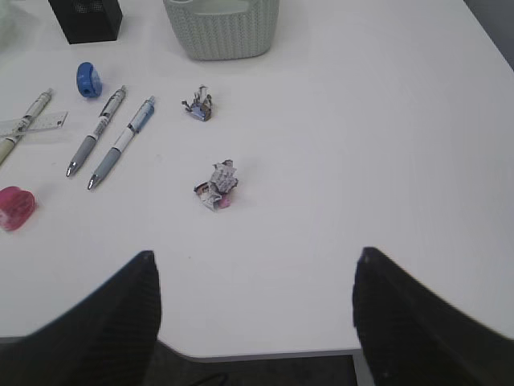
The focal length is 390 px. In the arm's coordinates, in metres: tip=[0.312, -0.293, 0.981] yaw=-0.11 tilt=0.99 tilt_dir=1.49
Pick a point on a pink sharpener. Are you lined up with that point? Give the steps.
Pink sharpener: at (17, 201)
Where the gripper would land if lowered vertically: (265, 362)
Offset right in the picture: about -0.240 m
Offset up in the picture: about 0.150 m
Picture right, in the arm's axes = (cos(yaw), sin(yaw)) = (cos(-0.11), sin(-0.11)) = (0.994, -0.110)
Picture up, in the arm's axes = (-sin(yaw), cos(yaw)) = (0.110, 0.994)
Move = offset right * picture right + offset up * picture up = -0.240 * (0.994, -0.110) + 0.150 * (0.110, 0.994) = (-0.222, 0.175) m
New position = tip + move = (0.312, -0.293) + (-0.222, 0.175) = (0.090, -0.118) m
Length of the move = sqrt((-0.222)^2 + 0.175^2) = 0.283 m
Lined up (within 0.02 m)? 0.283 >= 0.02, so no
